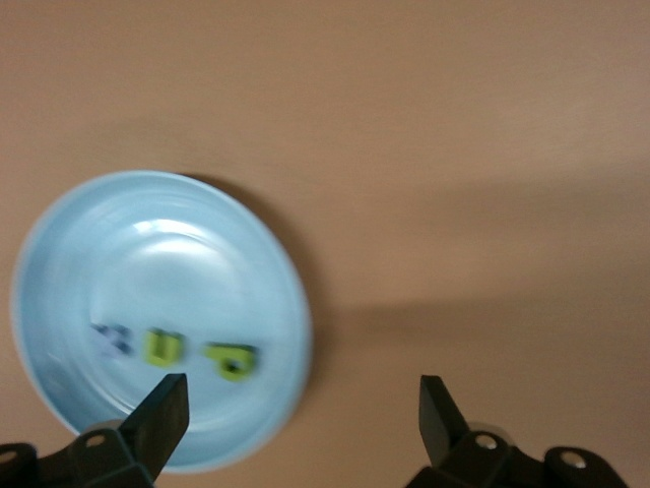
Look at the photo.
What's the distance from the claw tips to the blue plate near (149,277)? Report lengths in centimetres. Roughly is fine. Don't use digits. sixteen centimetres
